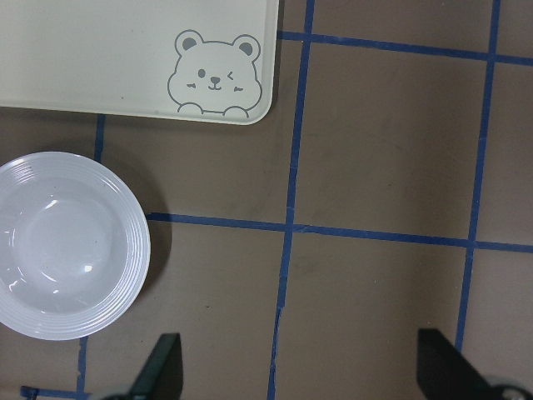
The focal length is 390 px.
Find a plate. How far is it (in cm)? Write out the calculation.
Position in the image: (67, 245)
Edge pixels: (75, 154), (75, 338)
Apparent size = 338 − 154 = 184 px
True size ≈ 22.0 cm
Distance from the camera = focal length × true size / apparent size = 390 × 22.0 / 184 = 46.6 cm
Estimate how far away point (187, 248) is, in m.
0.491
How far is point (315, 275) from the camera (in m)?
0.498
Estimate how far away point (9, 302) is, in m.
0.461
